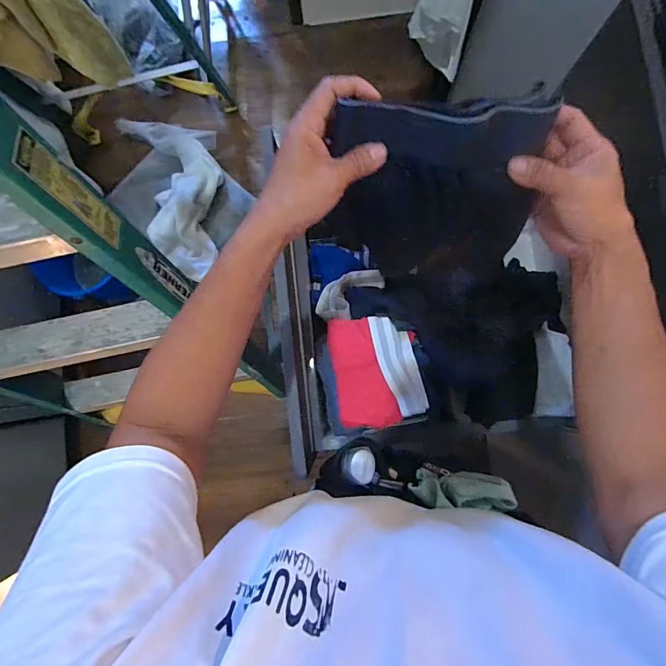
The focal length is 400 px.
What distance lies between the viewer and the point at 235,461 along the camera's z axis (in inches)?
42.66

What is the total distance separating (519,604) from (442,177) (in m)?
0.64

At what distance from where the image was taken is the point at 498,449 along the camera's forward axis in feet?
2.16

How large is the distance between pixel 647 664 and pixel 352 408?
0.48 metres

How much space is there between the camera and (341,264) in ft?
2.58

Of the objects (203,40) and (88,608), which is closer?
(88,608)

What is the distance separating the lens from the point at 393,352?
0.65 meters

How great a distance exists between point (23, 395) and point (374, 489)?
3.076 ft

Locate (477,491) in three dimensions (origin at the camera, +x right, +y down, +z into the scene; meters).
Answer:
(0.180, 0.197, 0.493)

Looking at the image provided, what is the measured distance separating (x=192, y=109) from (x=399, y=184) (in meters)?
1.08

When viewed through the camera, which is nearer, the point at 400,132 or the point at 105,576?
the point at 105,576

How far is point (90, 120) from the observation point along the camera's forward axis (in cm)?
131.2

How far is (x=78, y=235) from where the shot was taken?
466 mm

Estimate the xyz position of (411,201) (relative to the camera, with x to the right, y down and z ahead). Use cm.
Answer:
(14.6, -24.3, 73.2)

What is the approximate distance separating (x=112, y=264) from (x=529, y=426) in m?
0.66

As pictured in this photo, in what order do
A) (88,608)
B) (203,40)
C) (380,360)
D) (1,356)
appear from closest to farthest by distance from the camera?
(88,608), (380,360), (1,356), (203,40)

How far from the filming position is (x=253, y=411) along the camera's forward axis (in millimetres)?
1096

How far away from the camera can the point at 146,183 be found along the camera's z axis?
1405 millimetres

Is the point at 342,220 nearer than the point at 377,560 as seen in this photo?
No

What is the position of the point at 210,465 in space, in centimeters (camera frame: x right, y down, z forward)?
(-32.5, 35.5, 105.7)

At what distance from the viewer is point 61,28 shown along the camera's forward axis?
445 millimetres

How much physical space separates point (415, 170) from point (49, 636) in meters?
0.74

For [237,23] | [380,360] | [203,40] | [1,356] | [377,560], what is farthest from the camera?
[237,23]
